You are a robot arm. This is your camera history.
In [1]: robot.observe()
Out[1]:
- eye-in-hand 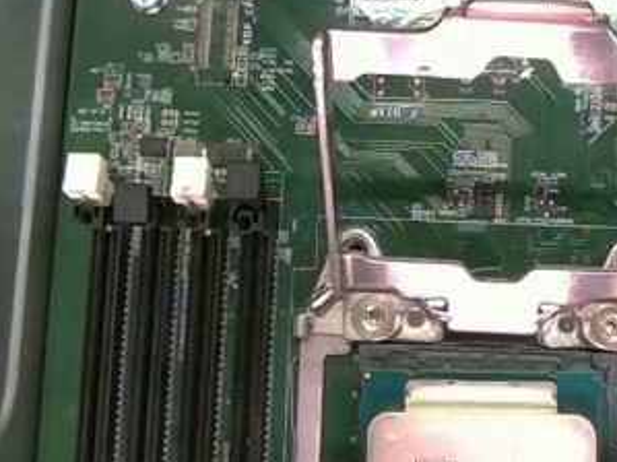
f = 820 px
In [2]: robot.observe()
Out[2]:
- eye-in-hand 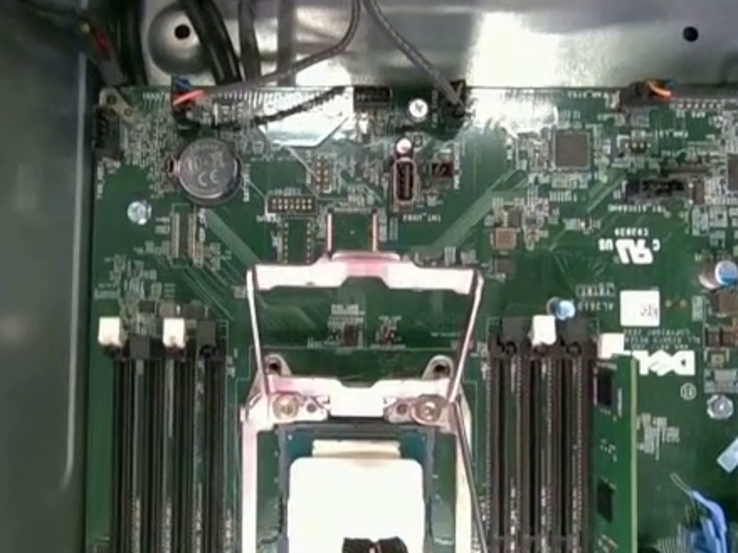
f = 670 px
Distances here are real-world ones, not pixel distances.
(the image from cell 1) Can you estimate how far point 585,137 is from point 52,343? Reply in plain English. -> The real-world distance between point 52,343 and point 585,137 is approximately 11.6 centimeters.
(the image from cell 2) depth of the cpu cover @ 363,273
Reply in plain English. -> Seen from the camera, the cpu cover @ 363,273 lies at a depth of 22.3 centimeters.
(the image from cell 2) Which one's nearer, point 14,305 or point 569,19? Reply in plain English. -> Between point 14,305 and point 569,19, the one closer to the camera is point 14,305.
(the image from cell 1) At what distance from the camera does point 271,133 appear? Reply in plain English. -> The z-distance from the camera to point 271,133 is 17.2 centimeters.
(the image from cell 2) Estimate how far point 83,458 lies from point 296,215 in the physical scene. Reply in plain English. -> The direct distance between point 296,215 and point 83,458 works out to 10.8 centimeters.
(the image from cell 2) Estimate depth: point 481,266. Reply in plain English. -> The image puts point 481,266 at a depth of 22.5 centimeters.
